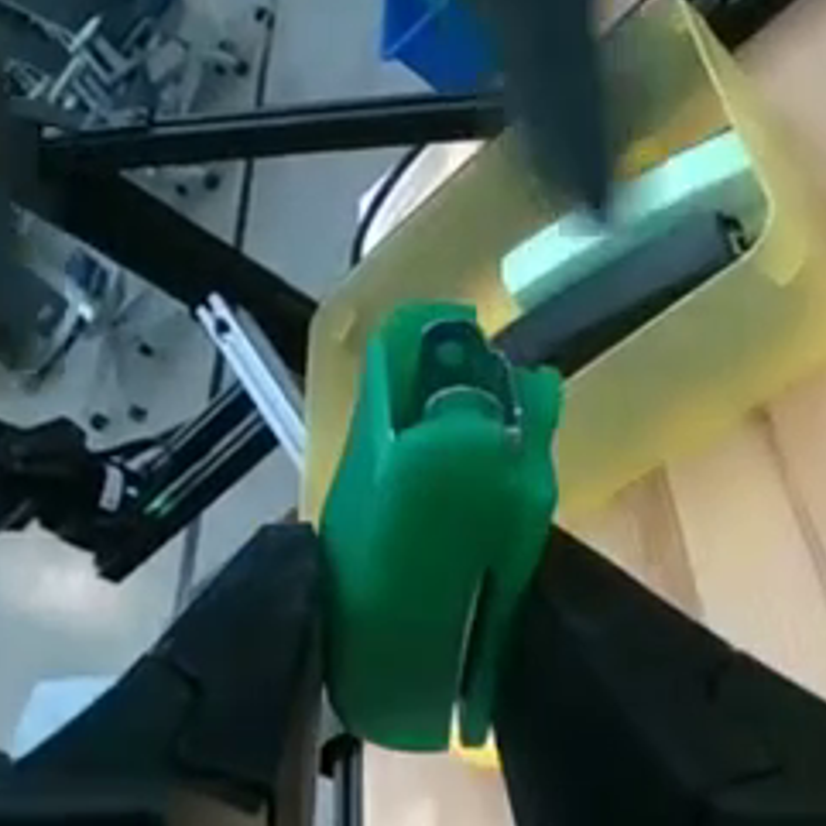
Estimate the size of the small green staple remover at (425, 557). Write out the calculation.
Actual span ≈ 3.6 cm
Opposite edges: (375, 741), (485, 338)
Span in the image = √((485 − 375)² + (741 − 338)²) = 418 px
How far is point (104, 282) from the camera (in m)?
3.572
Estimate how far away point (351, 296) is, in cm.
60.2
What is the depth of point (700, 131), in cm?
51.0
